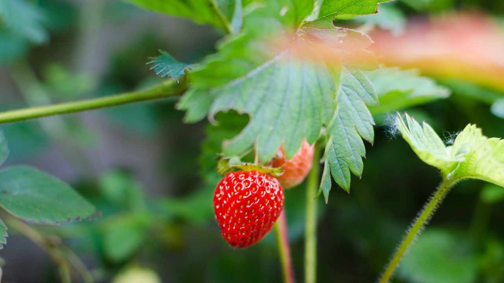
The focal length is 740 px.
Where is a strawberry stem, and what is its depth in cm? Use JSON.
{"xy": [284, 249], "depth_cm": 30.5}
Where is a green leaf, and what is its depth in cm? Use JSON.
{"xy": [262, 96], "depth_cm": 23.8}
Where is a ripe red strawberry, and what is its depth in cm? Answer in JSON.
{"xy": [247, 206], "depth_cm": 25.5}
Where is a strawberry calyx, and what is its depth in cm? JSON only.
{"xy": [245, 166], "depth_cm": 26.4}
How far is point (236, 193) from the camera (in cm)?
25.4
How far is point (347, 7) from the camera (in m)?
0.238
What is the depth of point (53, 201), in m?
0.274
